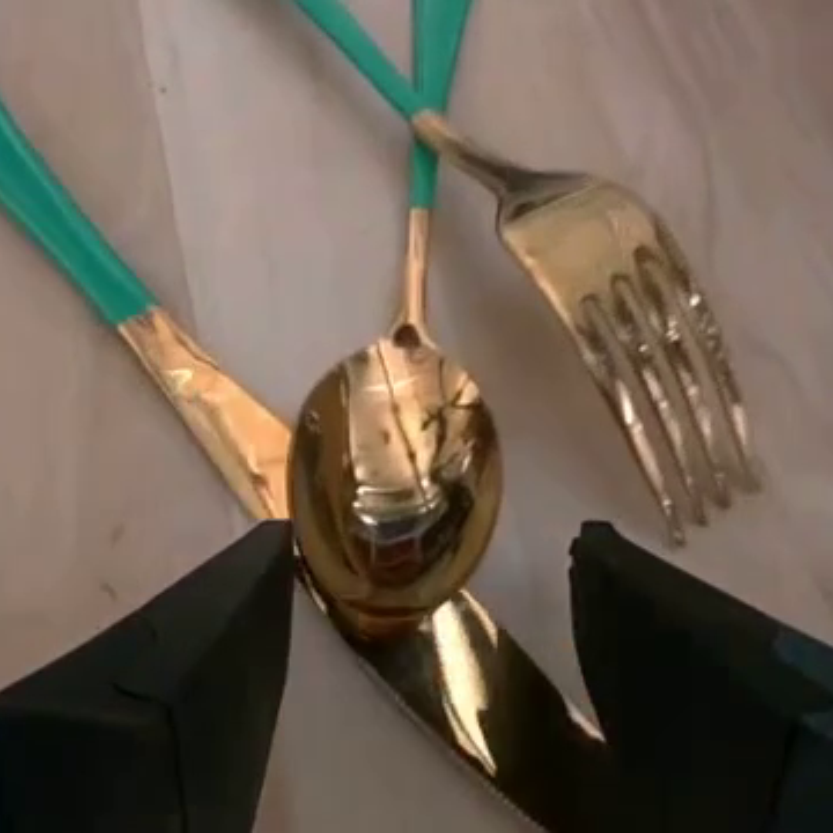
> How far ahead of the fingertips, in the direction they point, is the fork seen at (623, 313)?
2.4 centimetres
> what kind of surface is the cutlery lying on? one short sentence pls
It's lying on a pale surface that looks like wood.
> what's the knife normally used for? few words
cutting food
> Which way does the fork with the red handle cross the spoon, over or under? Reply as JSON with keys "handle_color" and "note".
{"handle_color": "green", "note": "The fork's handle is green, not red; it crosses over the spoon's handle."}
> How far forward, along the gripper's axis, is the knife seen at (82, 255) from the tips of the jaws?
4.5 centimetres
